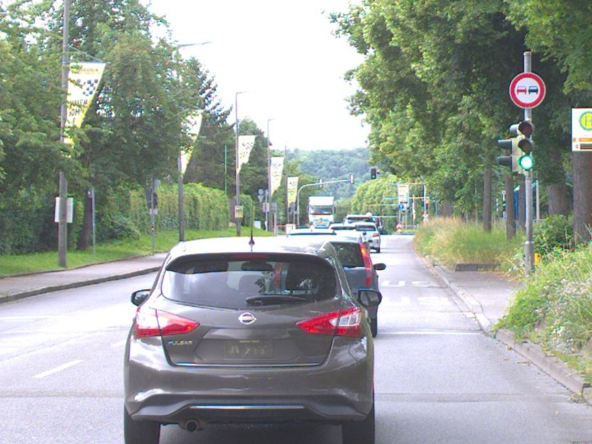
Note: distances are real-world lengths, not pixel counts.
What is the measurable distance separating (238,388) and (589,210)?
48.5m

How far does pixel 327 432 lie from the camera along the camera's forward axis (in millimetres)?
15442

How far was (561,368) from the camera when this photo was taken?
24860 mm

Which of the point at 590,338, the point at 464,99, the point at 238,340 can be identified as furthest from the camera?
the point at 464,99

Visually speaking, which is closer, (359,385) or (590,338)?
(359,385)

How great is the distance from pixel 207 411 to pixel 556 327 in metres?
16.4

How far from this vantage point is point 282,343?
48.1 feet

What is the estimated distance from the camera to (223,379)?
575 inches

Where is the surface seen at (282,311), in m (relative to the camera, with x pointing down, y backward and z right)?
(0.60, -14.81, -0.09)

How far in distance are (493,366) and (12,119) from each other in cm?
3469

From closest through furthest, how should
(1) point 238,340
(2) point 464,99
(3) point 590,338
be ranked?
(1) point 238,340
(3) point 590,338
(2) point 464,99

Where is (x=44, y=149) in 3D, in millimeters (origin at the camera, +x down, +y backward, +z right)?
(-2175, -67750, -7620)

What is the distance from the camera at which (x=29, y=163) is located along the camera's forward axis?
69.3 metres

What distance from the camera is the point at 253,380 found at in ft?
48.0

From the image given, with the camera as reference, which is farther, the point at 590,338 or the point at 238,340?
the point at 590,338

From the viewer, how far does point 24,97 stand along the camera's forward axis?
196 feet

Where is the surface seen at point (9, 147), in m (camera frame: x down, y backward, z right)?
(-1.95, -59.03, -7.57)

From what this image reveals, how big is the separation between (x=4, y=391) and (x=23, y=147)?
37.9 metres

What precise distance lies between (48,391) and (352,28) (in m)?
46.5

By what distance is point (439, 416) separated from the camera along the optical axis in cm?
1891

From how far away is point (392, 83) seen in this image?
205 ft

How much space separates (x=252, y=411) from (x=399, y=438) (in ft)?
7.97

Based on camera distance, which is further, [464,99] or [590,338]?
[464,99]
